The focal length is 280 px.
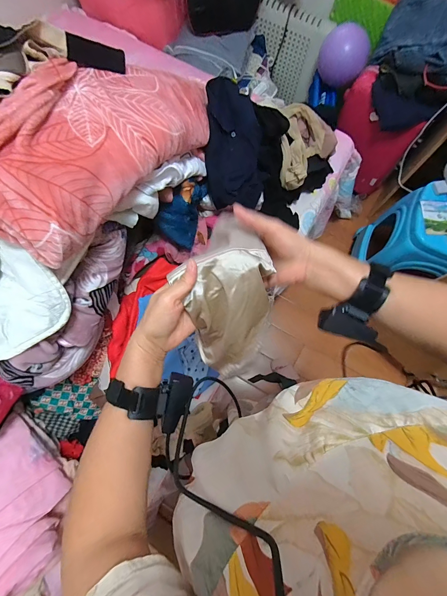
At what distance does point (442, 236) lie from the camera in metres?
0.99

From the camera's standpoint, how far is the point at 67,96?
43.8 centimetres

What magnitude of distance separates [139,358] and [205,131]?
617 mm

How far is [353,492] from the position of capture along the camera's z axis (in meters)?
0.20

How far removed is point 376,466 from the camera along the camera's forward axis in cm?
21.0

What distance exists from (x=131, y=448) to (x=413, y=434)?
0.27m

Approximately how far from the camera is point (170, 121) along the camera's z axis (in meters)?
0.53

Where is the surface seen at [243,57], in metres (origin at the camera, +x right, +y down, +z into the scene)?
(0.097, -1.166, 1.350)

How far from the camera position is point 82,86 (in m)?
0.46

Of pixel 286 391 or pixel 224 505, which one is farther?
pixel 286 391

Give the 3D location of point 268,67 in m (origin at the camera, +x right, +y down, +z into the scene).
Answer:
(0.236, -1.203, 1.454)

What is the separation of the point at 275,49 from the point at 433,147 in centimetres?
91.1

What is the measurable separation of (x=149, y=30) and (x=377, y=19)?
1028 millimetres

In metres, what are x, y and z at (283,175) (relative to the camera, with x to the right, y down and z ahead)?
(0.196, -0.399, 0.910)

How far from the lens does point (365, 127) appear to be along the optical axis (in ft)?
4.08

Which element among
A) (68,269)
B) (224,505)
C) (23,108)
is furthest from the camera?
(68,269)

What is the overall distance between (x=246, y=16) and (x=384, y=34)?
2.050ft

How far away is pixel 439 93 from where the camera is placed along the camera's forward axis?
100.7 cm

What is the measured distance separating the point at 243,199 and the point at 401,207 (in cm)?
78.9

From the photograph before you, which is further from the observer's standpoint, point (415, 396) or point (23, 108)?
point (23, 108)

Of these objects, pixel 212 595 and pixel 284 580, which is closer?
pixel 284 580

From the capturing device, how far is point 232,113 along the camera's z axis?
2.427ft

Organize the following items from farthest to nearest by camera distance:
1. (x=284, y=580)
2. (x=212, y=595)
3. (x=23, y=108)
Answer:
(x=23, y=108)
(x=212, y=595)
(x=284, y=580)
